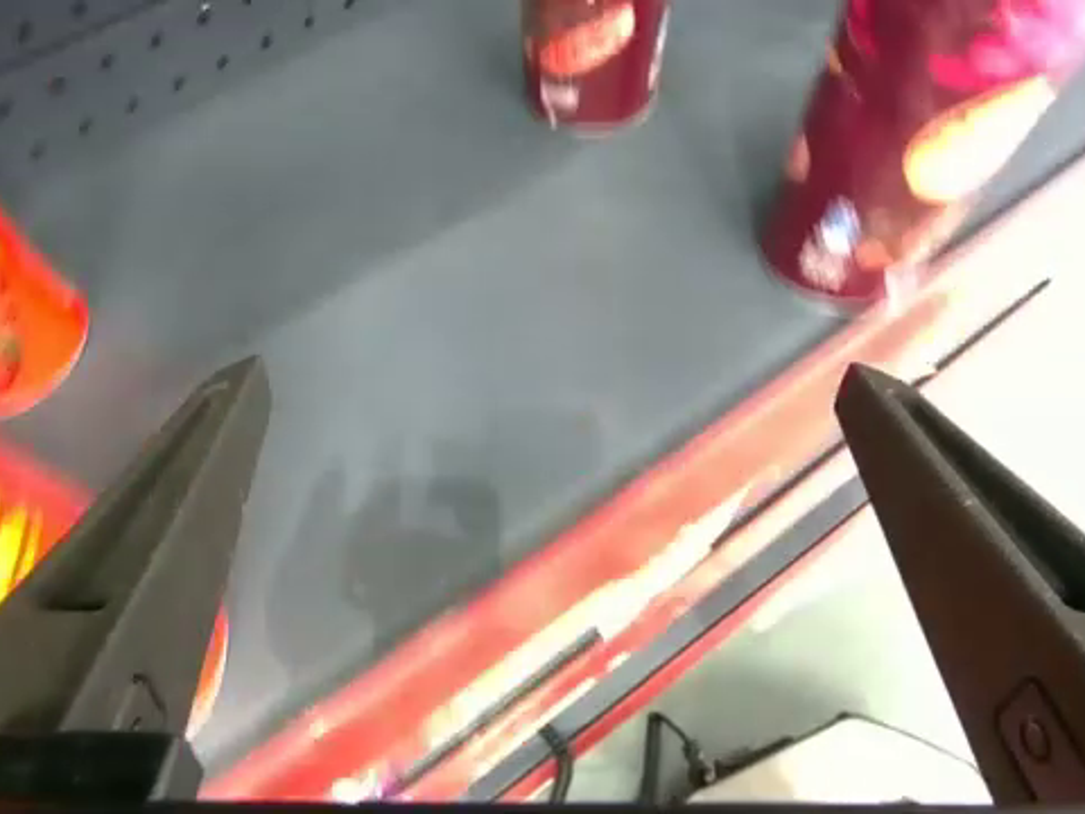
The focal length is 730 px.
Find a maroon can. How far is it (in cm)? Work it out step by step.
Pixel: (591, 37)
Edges: (525, 65), (658, 65)
Apparent size = 658 - 525 = 133 px
Actual size ≈ 6.1 cm
Distance = focal length * actual size / apparent size = 730 * 6.1 / 133 = 33.5 cm
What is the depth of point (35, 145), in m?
0.357
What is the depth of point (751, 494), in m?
0.284
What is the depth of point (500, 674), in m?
0.256
